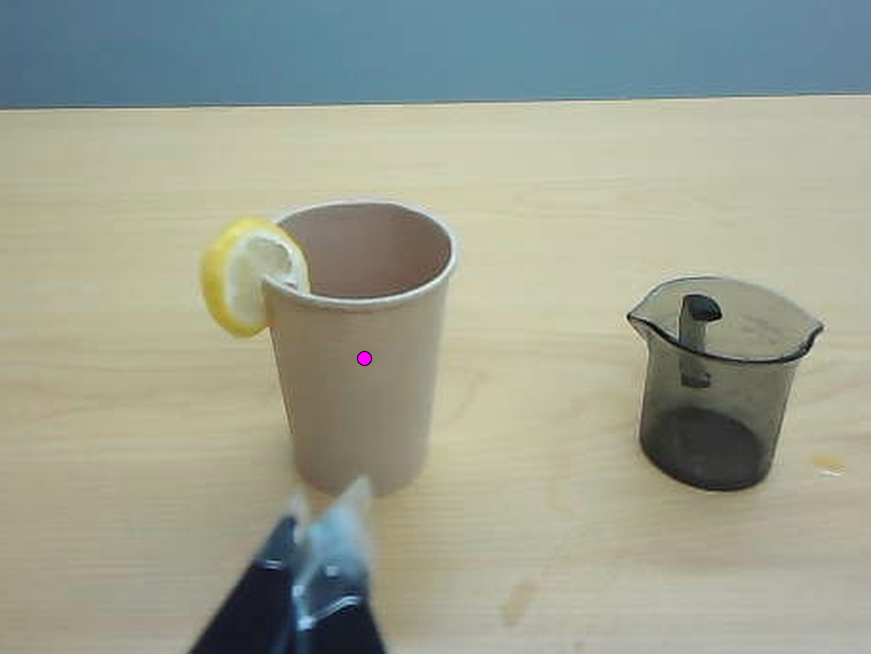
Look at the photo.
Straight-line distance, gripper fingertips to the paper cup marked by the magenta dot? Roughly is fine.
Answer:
roughly 189 millimeters
